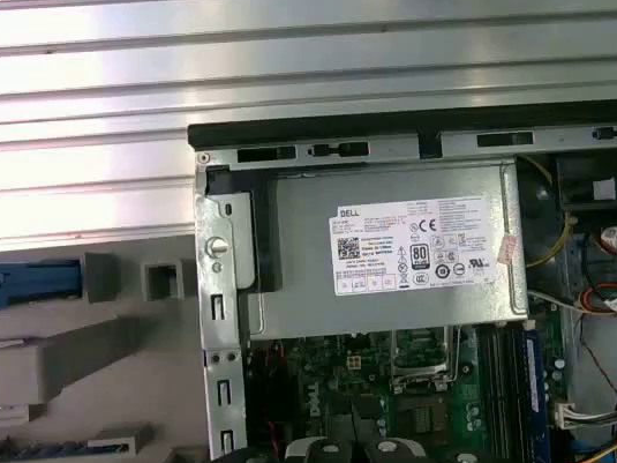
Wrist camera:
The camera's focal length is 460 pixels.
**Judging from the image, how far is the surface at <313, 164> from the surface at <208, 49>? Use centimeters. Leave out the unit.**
23.4

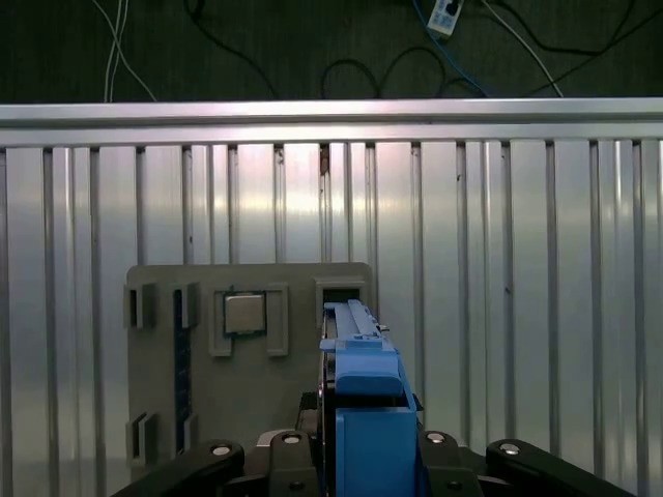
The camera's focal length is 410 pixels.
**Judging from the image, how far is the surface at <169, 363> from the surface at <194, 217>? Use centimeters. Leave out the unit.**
12.6

